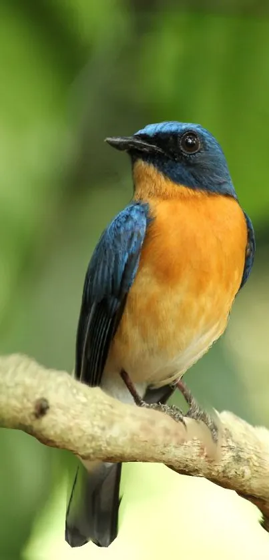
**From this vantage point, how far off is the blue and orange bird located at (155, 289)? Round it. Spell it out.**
twelve inches

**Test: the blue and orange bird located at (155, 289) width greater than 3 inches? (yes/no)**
no

